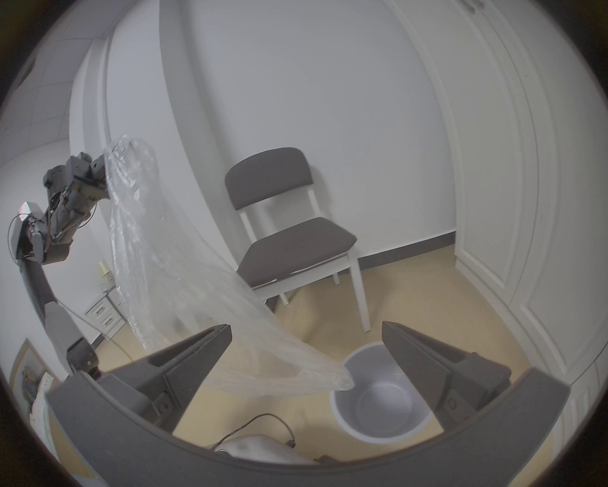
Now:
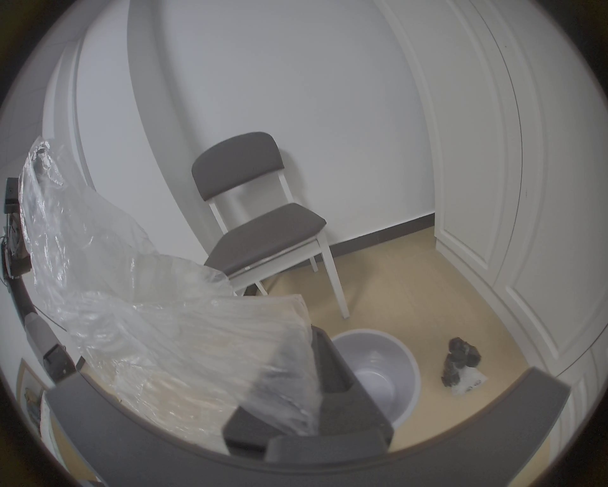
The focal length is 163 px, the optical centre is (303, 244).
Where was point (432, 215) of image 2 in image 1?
[453, 233]
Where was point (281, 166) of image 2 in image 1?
[311, 182]
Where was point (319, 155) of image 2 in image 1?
[346, 172]
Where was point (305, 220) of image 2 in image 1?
[336, 235]
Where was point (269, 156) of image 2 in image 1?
[299, 172]
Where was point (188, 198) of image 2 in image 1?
[220, 206]
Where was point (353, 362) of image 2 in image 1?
[372, 374]
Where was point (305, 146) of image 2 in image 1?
[333, 162]
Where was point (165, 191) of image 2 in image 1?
[198, 198]
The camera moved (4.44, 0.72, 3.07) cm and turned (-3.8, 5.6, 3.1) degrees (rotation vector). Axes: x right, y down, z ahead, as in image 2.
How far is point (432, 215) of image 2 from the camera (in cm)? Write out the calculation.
Match in image 1: (453, 233)
Lens distortion: too large to triangulate
Depth ≈ 85.2 cm
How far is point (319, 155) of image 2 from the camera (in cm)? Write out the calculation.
Match in image 1: (346, 172)
Lens distortion: too large to triangulate
Depth ≈ 73.0 cm
